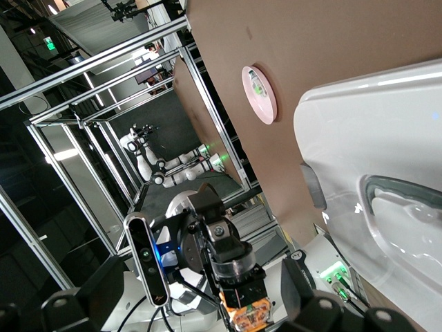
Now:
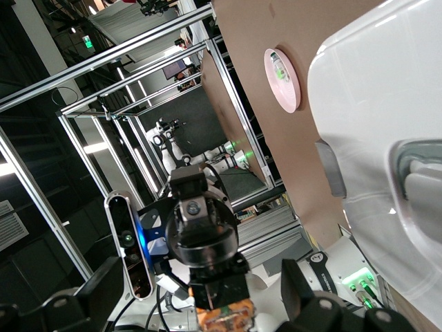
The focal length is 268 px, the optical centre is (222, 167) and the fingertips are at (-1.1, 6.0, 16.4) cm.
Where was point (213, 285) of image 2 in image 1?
[241, 289]
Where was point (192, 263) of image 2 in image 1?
[223, 274]
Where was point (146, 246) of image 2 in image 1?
[160, 260]
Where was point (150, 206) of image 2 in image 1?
[161, 223]
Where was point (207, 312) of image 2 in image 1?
[237, 310]
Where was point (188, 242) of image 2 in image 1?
[222, 259]
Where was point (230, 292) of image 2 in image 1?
[253, 294]
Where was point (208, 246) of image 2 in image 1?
[236, 261]
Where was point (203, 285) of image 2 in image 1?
[233, 290]
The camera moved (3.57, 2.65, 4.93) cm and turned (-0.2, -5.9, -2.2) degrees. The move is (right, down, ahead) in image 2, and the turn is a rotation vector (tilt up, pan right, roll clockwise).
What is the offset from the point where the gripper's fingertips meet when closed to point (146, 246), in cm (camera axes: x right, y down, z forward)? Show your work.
Same point in image 1: (160, 260)
Lens distortion: small
With the camera's turn undone = (160, 260) rotated by (0.2, 5.9, 2.2) degrees = (185, 255)
Disparity in x = 185 - 146 = 39 px
Pixels from centre = 185 - 222 = -37 px
Depth = (focal length · move right - pixels from centre · move ahead) / disparity = (268 · 3.57 - (-37) · 4.93) / 39 = (956.76 - (-182.41)) / 39 = 1139.17 / 39 = 29.2 cm
Right of the camera = (x - centre x) · depth / focal length = (146 - 222) · 29.2 / 268 = -8.3 cm
Down from the camera = (y - centre y) · depth / focal length = (246 - 167) · 29.2 / 268 = 8.6 cm
Offset = (right, down, depth) - fingertips = (-8.3, 8.6, 29.2) - (-1.1, 6.0, 16.4) = (-7.2, 2.6, 12.8) cm
Between the fingers? no
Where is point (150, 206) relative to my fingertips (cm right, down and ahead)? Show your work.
Same point in image 1: (161, 223)
Lens distortion: small
With the camera's turn undone = (161, 223) rotated by (0.2, 5.9, 2.2) degrees = (187, 219)
Disparity in x = 187 - 150 = 37 px
Pixels from centre = 187 - 222 = -35 px
Depth = (focal length · move right - pixels from centre · move ahead) / disparity = (268 · 3.57 - (-35) · 4.93) / 37 = (956.76 - (-172.55)) / 37 = 1129.31 / 37 = 30.5 cm
Right of the camera = (x - centre x) · depth / focal length = (150 - 222) · 30.5 / 268 = -8.2 cm
Down from the camera = (y - centre y) · depth / focal length = (206 - 167) · 30.5 / 268 = 4.4 cm
Offset = (right, down, depth) - fingertips = (-8.2, 4.4, 30.5) - (-1.1, 6.0, 16.4) = (-7.1, -1.6, 14.1) cm
Between the fingers? no
